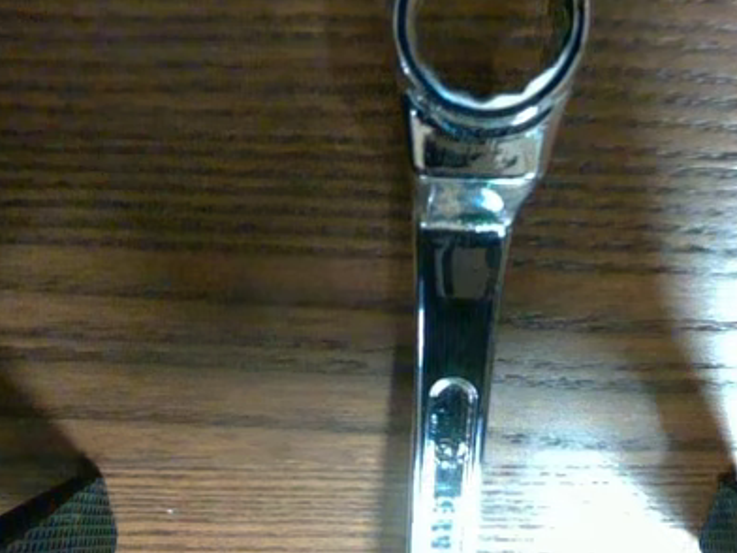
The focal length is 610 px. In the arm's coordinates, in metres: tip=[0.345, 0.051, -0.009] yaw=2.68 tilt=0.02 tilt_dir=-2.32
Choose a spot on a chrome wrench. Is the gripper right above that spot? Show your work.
Chrome wrench: pixel (457, 384)
Going straight down, the gripper lands at: (405, 511)
Offset right in the picture ≈ 0.008 m
Offset up in the picture ≈ 0.025 m
Picture right, in the arm's axes = (cos(yaw), sin(yaw)) = (cos(2.68), sin(2.68)) = (-0.895, 0.445)
Picture up, in the arm's axes = (-sin(yaw), cos(yaw)) = (-0.445, -0.895)
Move = offset right * picture right + offset up * picture up = 0.008 * (-0.895, 0.445) + 0.025 * (-0.445, -0.895) = (-0.018, -0.019) m
New position = tip + move = (0.345, 0.051) + (-0.018, -0.019) = (0.327, 0.032) m
Length of the move = sqrt((-0.018)^2 + (-0.019)^2) = 0.026 m
Lined up (within 0.02 m)? 0.026 >= 0.02, so no
